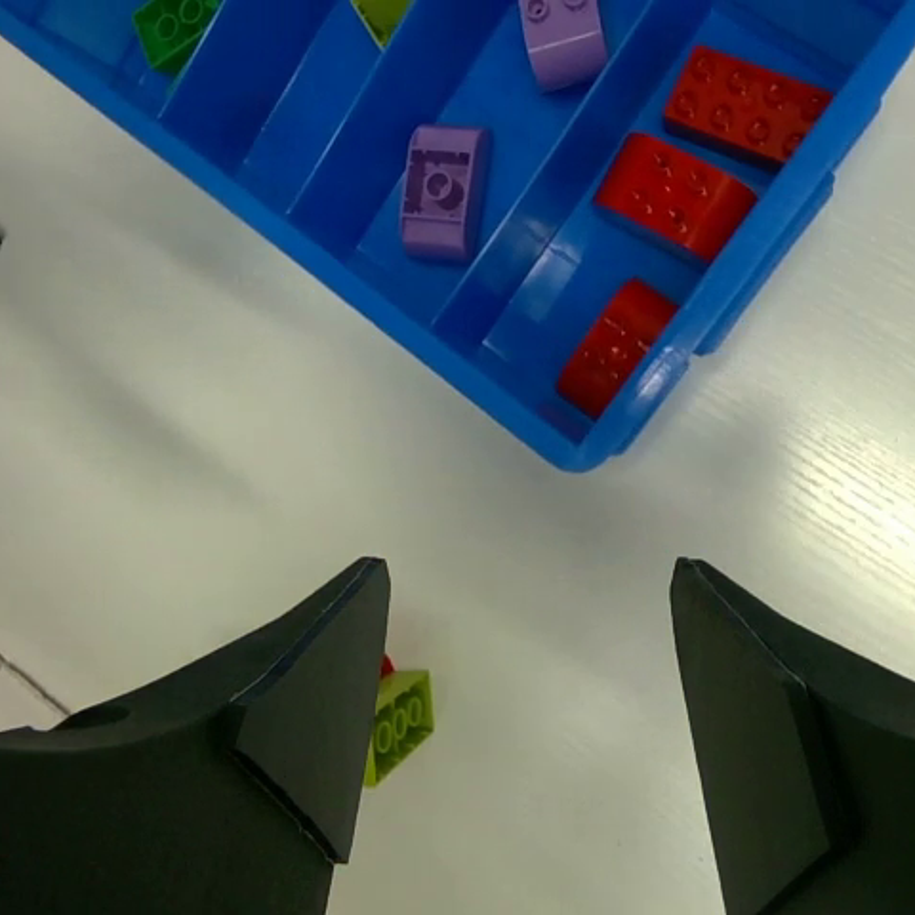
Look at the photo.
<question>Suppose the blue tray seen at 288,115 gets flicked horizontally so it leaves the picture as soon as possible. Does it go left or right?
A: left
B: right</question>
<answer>A</answer>
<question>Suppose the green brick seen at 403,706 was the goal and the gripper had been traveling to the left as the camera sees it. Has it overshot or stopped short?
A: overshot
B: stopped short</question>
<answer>B</answer>
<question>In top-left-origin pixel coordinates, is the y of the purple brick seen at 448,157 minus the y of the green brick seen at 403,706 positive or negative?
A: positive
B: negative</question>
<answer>B</answer>
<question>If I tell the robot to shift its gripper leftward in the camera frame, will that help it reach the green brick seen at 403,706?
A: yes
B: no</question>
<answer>A</answer>
